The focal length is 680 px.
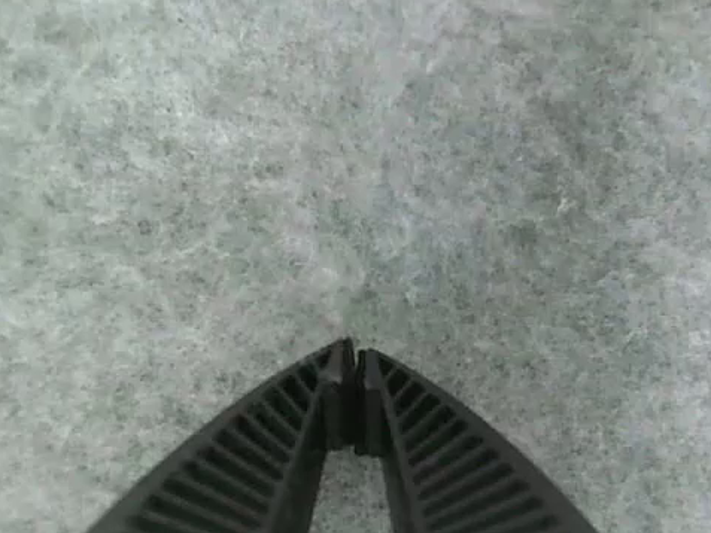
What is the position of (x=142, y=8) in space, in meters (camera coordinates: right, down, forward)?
(-0.043, -0.052, 0.138)

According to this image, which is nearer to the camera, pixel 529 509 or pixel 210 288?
pixel 529 509

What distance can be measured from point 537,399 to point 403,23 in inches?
3.20

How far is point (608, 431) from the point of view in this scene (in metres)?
0.132

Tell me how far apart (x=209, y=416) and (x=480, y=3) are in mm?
100

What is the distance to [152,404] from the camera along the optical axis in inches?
5.17

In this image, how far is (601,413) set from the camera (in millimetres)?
133

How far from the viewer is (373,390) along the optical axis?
112mm

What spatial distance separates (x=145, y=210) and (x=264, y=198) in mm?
23

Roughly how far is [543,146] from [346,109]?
41 mm

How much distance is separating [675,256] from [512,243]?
0.034m

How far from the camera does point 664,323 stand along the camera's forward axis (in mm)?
134

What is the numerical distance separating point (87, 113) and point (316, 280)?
56mm

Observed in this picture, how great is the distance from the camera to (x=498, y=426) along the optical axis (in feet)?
0.435

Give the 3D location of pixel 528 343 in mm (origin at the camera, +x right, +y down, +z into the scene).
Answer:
(34, 15, 134)

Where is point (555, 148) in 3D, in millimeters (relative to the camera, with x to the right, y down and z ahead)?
(41, -24, 137)

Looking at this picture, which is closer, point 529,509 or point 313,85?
point 529,509

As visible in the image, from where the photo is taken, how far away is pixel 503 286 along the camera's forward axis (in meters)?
0.135

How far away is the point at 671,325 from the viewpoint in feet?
0.441

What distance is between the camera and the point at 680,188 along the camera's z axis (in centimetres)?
13.7

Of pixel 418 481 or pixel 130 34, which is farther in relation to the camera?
pixel 130 34
